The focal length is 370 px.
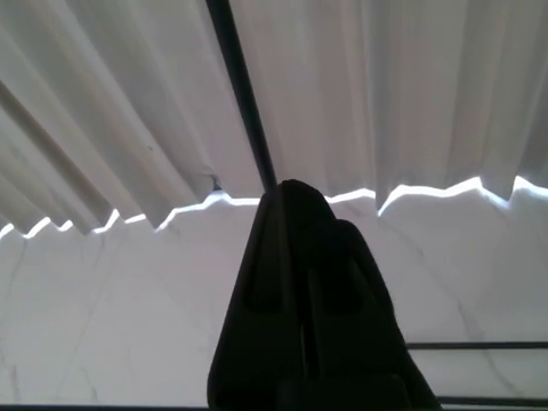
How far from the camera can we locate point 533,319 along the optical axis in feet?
3.510

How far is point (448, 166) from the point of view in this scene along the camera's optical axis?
53.95 inches

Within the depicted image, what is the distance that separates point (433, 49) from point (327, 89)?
12.07 inches

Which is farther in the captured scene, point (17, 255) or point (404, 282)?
point (17, 255)

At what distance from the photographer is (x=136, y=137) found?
1.316 metres

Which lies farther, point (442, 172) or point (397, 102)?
point (442, 172)

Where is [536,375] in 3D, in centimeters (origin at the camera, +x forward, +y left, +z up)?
(98.2, -68.0, -44.1)

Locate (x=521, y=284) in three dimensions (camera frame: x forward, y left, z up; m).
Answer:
(1.137, -0.742, -0.239)

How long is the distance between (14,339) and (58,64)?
1.045 m

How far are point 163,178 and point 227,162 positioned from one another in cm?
28.0

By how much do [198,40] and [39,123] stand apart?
28.05 inches

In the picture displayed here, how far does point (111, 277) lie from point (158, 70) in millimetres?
838

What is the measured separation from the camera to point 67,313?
1389 mm

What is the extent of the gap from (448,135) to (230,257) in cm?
87.8

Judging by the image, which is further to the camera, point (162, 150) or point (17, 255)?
point (17, 255)

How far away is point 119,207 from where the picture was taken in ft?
5.200

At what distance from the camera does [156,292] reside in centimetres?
136.7

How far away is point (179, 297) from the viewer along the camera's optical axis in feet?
4.389

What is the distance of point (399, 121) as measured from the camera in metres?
1.246

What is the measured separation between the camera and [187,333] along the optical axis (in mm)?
1241

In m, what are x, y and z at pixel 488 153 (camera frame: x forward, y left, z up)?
(1.297, -0.733, 0.178)

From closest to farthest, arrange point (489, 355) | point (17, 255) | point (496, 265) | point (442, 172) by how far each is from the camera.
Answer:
point (489, 355) → point (496, 265) → point (442, 172) → point (17, 255)

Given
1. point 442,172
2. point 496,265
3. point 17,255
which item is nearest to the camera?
point 496,265
